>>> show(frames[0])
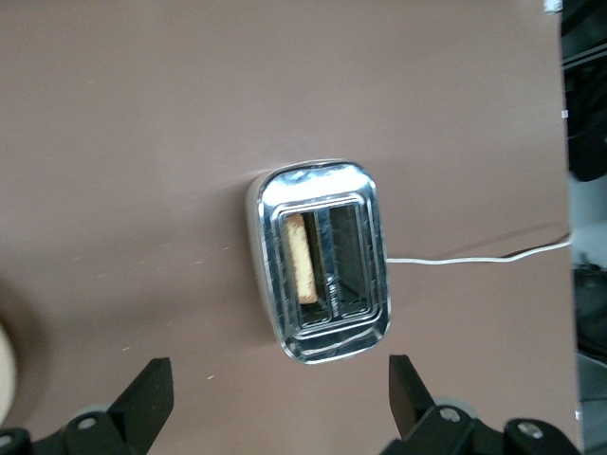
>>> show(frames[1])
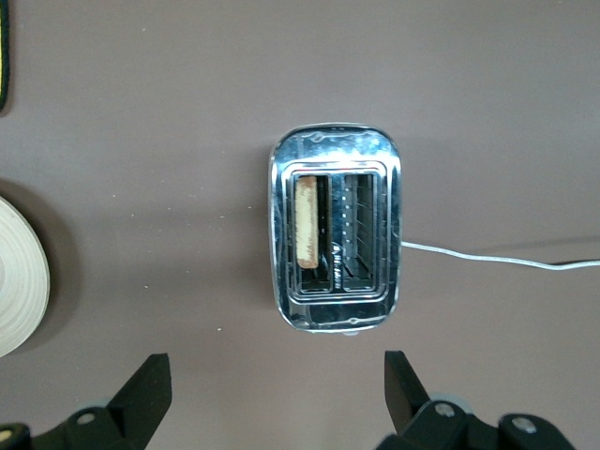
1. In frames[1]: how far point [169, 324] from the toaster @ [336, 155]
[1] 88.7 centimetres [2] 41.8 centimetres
[2] 41.8 centimetres
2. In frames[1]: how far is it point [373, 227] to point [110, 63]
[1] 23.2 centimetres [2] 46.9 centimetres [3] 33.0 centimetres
[2] 46.9 centimetres
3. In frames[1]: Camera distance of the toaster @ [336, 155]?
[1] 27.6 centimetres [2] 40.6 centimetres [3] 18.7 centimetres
[2] 40.6 centimetres
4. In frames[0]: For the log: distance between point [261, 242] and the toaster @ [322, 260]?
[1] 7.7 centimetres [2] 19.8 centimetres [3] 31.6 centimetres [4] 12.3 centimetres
[1] 7.7 centimetres
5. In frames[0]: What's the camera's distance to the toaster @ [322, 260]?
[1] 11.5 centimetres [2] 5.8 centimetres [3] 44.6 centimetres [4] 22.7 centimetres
[3] 44.6 centimetres
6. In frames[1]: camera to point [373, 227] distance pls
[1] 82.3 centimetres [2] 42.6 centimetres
[2] 42.6 centimetres
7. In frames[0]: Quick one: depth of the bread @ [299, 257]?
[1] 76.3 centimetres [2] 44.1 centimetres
[2] 44.1 centimetres
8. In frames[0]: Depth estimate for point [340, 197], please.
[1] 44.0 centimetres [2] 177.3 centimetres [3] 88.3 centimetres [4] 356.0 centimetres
[1] 44.0 centimetres
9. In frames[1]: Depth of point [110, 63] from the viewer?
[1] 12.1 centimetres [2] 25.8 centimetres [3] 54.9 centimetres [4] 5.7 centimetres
[3] 54.9 centimetres
